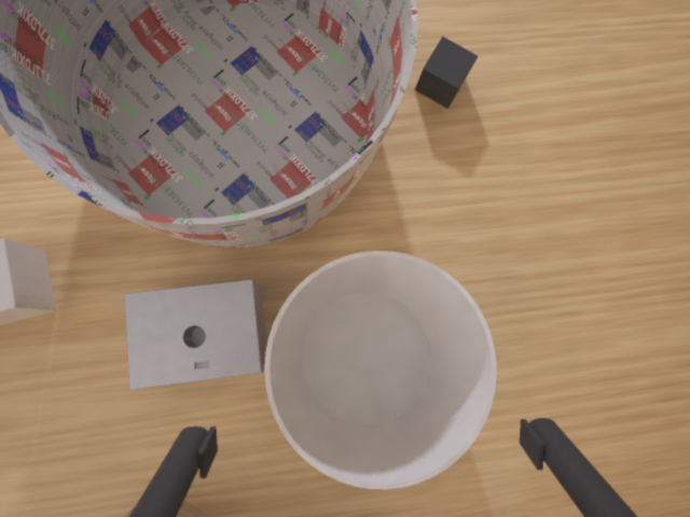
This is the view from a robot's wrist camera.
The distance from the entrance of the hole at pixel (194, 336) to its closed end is 2.0 centimeters.
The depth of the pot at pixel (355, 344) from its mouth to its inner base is 7.9 centimeters.
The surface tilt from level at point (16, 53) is 88°.
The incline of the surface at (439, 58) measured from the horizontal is 0°.
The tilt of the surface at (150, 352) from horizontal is 0°.
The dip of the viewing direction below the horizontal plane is 81°.
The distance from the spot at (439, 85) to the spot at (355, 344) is 20.2 centimeters.
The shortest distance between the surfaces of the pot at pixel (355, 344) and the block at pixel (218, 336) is 1.0 centimeters.
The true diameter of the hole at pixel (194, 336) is 1.4 centimeters.
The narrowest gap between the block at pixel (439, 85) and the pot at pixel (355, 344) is 14.3 centimeters.
